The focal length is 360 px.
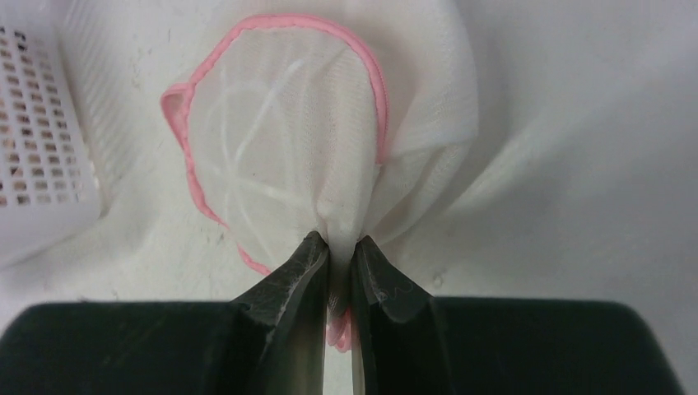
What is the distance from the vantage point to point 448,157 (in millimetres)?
147

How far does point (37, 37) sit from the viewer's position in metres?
0.297

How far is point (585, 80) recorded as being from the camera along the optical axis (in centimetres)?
13.6

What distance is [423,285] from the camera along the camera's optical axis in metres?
0.177

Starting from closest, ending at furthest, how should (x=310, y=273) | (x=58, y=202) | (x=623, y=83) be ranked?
(x=310, y=273) < (x=623, y=83) < (x=58, y=202)

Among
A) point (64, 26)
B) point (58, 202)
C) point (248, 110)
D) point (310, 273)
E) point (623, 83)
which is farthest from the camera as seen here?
point (64, 26)

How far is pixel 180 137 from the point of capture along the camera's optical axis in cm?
24.9

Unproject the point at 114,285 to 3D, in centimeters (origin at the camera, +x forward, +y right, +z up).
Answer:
(32.2, -21.2, -8.1)

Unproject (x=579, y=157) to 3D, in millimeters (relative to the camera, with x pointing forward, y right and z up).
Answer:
(140, 92, 16)

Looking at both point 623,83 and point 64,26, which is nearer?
point 623,83

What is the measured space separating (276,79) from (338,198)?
0.060 metres

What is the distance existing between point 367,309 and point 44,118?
0.329 meters

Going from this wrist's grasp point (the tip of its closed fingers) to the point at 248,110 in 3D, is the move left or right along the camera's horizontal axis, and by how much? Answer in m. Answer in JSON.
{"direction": "left", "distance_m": 0.041}

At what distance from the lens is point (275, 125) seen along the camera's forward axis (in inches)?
5.97

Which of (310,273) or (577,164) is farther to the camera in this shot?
(577,164)

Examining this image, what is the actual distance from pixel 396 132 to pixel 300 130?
38 mm

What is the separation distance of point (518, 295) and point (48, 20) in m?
0.430

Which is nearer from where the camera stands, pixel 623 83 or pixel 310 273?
pixel 310 273

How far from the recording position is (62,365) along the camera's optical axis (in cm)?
3.0

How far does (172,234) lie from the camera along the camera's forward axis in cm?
27.2

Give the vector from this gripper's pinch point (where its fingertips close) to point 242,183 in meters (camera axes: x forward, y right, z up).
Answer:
(0.020, -0.046, 0.025)

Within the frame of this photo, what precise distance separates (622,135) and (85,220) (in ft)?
1.219

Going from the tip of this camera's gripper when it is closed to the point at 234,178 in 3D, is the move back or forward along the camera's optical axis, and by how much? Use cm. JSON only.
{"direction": "forward", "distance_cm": 2.4}

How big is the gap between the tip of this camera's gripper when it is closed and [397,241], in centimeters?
4.3

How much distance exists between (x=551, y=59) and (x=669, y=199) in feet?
0.220

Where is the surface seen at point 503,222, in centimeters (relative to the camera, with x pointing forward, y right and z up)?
(15.6, 6.9, -1.1)

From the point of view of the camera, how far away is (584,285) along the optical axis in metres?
0.143
